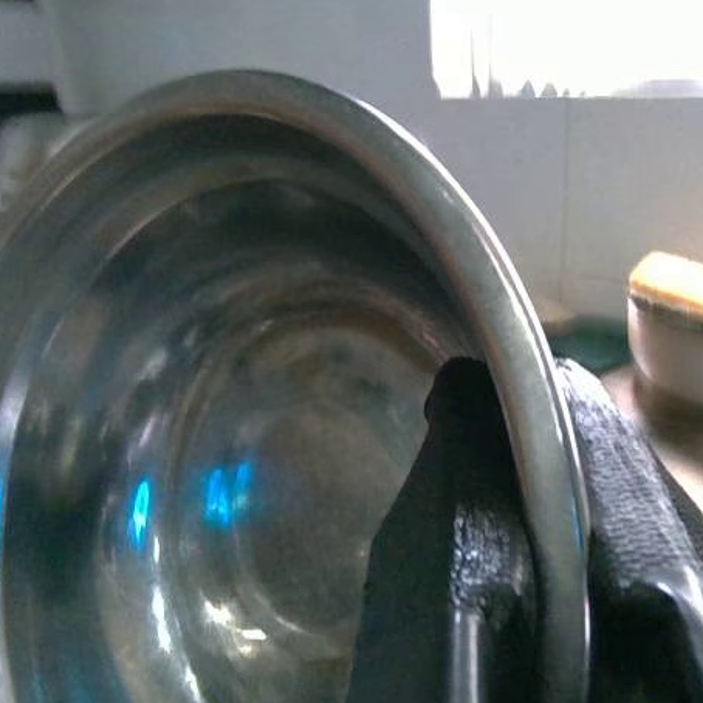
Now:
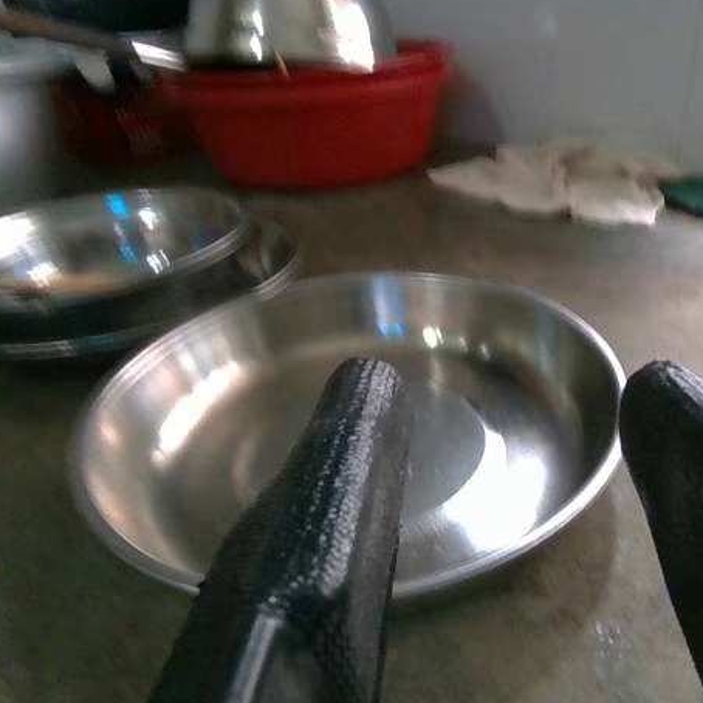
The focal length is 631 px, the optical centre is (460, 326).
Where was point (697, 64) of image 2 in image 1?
[569, 203]
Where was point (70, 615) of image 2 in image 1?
out of view
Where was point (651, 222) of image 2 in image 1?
hidden
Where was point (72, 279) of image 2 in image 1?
out of view
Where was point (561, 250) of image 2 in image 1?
hidden
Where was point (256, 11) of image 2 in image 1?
hidden
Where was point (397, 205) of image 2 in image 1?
hidden
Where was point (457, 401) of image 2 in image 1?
out of view
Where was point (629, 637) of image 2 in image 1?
out of view
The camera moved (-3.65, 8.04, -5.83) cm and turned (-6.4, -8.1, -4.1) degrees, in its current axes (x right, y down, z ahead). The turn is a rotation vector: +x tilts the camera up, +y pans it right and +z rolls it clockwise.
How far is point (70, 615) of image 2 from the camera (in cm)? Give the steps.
In image 1: out of view, so can't triangulate
Depth: about 18.8 cm
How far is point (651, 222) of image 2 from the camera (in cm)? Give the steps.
In image 1: hidden, so can't triangulate
Depth: about 48.4 cm
